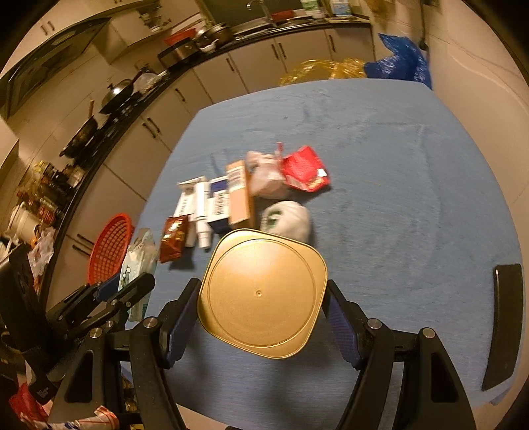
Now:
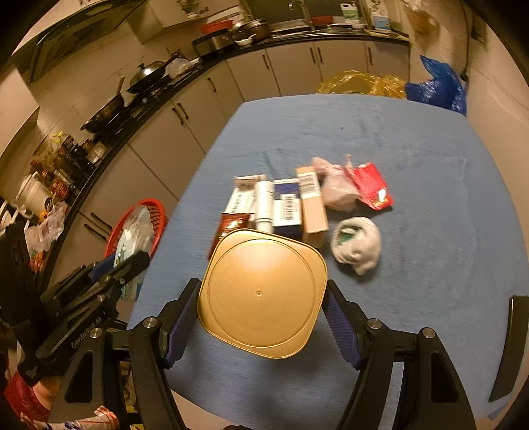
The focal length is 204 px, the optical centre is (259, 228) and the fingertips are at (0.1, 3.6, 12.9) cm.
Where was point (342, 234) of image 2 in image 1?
[270, 221]
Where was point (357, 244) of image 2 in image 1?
[277, 228]
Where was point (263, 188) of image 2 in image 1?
[200, 189]
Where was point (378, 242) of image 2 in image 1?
[300, 224]
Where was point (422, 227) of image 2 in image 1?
[368, 203]
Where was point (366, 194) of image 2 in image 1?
[300, 177]
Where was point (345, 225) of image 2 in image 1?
[271, 212]
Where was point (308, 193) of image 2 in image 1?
[234, 186]
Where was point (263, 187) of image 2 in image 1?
[201, 187]
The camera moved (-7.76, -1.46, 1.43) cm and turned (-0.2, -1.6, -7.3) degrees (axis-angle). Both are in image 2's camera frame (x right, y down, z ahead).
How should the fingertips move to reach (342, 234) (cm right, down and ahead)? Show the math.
In image 1: (270, 221)
Lens distortion: too large to triangulate
Depth ≈ 22.8 cm
Right of the camera ≈ 9.8 cm
Down from the camera ≈ 0.7 cm
Offset = (right, down, depth) - fingertips = (9.8, 0.7, 22.8) - (0.1, 3.6, 12.9) = (9.7, -2.9, 9.9) cm
Would the fingertips close on that exact spot? no
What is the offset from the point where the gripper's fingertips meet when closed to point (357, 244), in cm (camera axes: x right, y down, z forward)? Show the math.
In image 1: (277, 228)
Lens distortion: too large to triangulate
Depth ≈ 19.1 cm
Right of the camera ≈ 10.0 cm
Down from the camera ≈ 1.6 cm
Offset = (right, down, depth) - fingertips = (10.0, 1.6, 19.1) - (0.1, 3.6, 12.9) = (9.9, -2.0, 6.2) cm
Would the fingertips close on that exact spot? no
